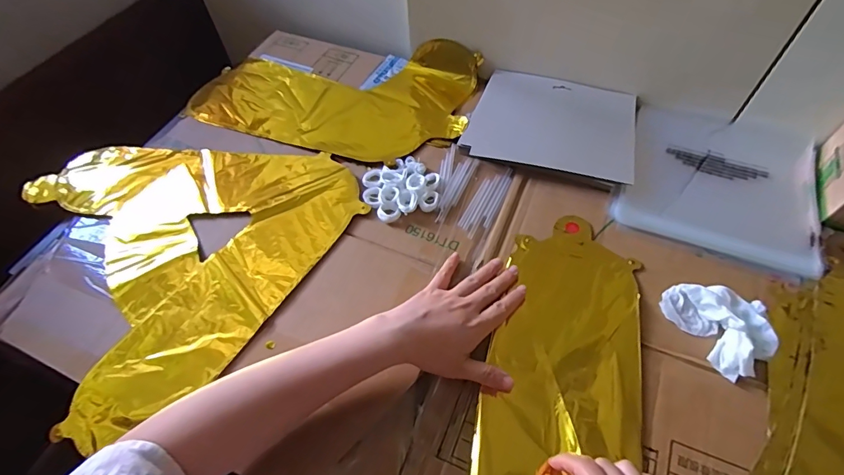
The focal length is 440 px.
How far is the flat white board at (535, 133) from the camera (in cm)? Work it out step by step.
Edge pixels: (468, 118), (634, 149)
Actual size ≈ 22.1 cm
Size in the image = √((634 - 468)² + (149 - 118)²) = 169 px
Depth = focal length × actual size / size in the image = 440 × 22.1 / 169 = 57.5 cm
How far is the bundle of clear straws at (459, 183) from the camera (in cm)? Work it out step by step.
Edge pixels: (473, 158), (436, 222)
Actual size ≈ 9.0 cm
Size in the image = √((473 - 436)² + (222 - 158)²) = 74 px
Depth = focal length × actual size / size in the image = 440 × 9.0 / 74 = 53.5 cm
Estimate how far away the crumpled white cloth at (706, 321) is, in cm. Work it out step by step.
Edge pixels: (671, 286), (755, 376)
Actual size ≈ 11.6 cm
Size in the image = √((755 - 671)² + (376 - 286)²) = 123 px
Depth = focal length × actual size / size in the image = 440 × 11.6 / 123 = 41.5 cm
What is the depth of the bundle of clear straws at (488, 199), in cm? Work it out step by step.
Edge pixels: (510, 168), (469, 238)
Actual size ≈ 9.5 cm
Size in the image = √((510 - 469)² + (238 - 168)²) = 81 px
Depth = focal length × actual size / size in the image = 440 × 9.5 / 81 = 51.6 cm
